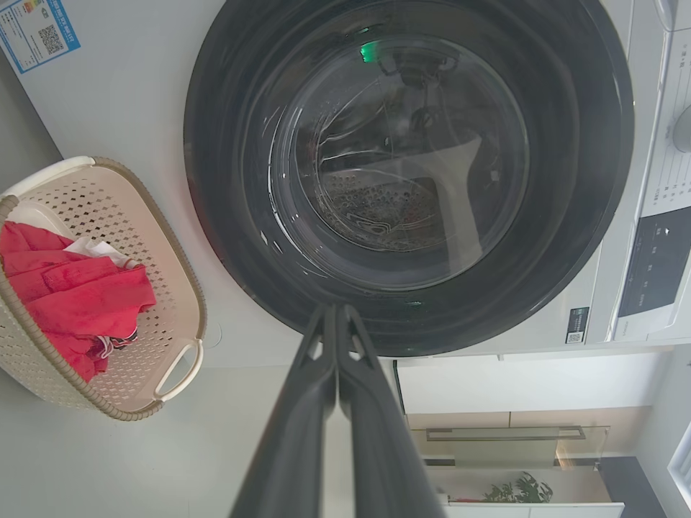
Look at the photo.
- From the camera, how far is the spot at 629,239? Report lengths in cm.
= 34.5
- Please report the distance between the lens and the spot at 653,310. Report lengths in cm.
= 39.3
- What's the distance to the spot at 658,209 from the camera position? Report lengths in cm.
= 33.4
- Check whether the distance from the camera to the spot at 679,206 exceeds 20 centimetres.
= yes
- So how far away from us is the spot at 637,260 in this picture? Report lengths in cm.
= 35.8
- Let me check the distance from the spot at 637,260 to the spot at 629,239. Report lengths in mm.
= 30
